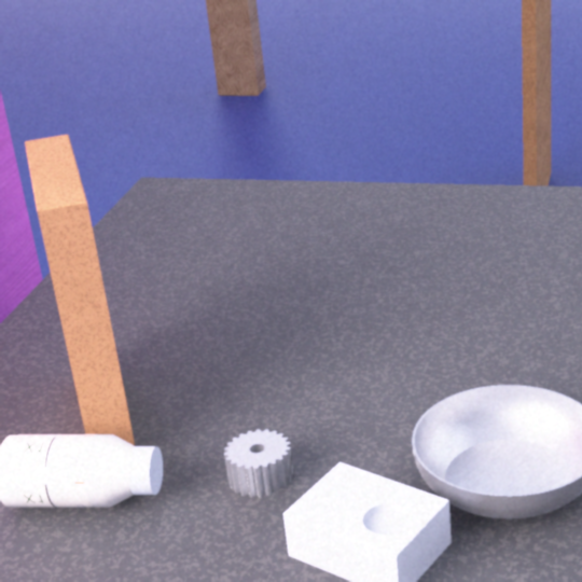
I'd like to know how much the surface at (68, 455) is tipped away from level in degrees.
29 degrees

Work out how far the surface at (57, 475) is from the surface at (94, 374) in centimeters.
6.9cm

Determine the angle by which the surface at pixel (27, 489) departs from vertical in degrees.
5 degrees

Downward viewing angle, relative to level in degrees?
27 degrees

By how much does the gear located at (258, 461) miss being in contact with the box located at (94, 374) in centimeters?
6.8cm

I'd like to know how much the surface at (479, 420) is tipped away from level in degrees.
50 degrees

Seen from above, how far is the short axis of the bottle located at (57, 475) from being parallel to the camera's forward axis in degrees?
9 degrees

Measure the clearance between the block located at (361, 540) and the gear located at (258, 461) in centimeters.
4.2cm

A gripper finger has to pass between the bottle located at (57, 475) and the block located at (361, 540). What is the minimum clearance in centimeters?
9.8cm

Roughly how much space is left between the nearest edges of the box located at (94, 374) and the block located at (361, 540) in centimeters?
14.9cm

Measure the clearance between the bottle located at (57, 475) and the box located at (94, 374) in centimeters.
0.8cm

